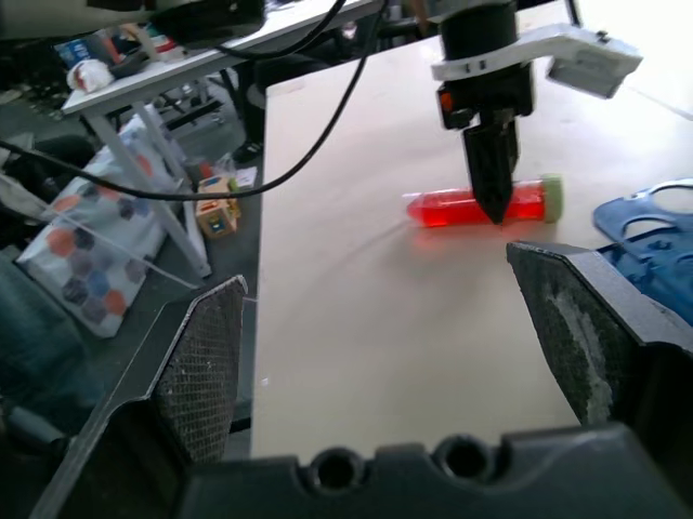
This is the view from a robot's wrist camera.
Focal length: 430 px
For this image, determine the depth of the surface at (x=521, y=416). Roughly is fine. 22 cm from the camera.
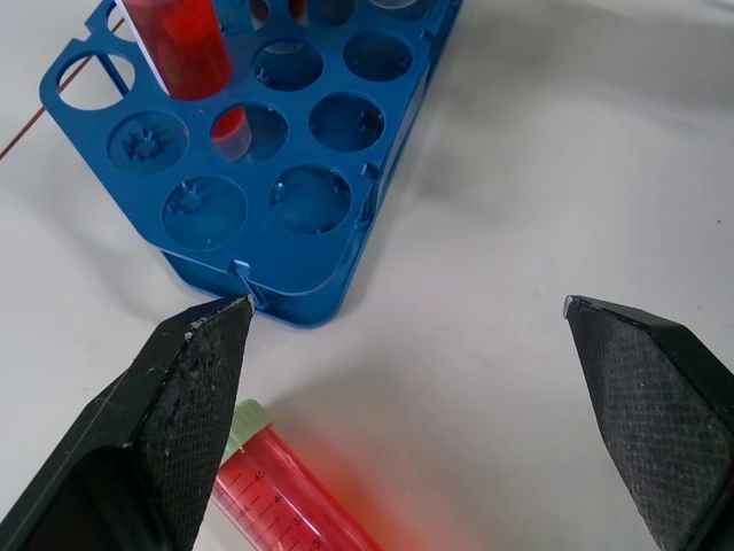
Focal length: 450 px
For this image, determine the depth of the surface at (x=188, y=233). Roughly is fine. 16 cm from the camera.
